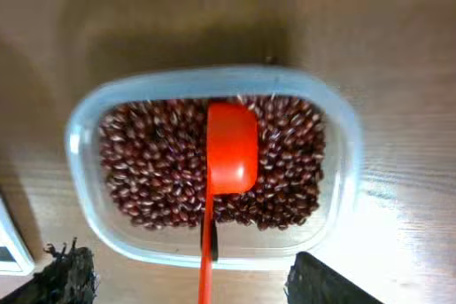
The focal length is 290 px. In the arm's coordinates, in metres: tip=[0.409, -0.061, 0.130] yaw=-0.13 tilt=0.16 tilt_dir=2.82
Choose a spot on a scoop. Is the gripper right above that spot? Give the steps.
Scoop: at (231, 159)
Spot straight below the gripper: (217, 167)
Offset right in the image ≈ 0.008 m
Offset up in the image ≈ 0.005 m
Image right, in the arm's axes = (cos(yaw), sin(yaw)) = (cos(-0.13), sin(-0.13)) = (0.992, -0.130)
Image up, in the arm's axes = (-sin(yaw), cos(yaw)) = (0.130, 0.992)
Move = offset right · image right + offset up · image up = 0.008 · (0.992, -0.130) + 0.005 · (0.130, 0.992) = (0.009, 0.004) m
New position = tip + move = (0.409, -0.061) + (0.009, 0.004) = (0.418, -0.057) m
Distance to move = √(0.009² + 0.004²) = 0.010 m
Lined up (within 0.02 m)? 0.010 < 0.02, so yes
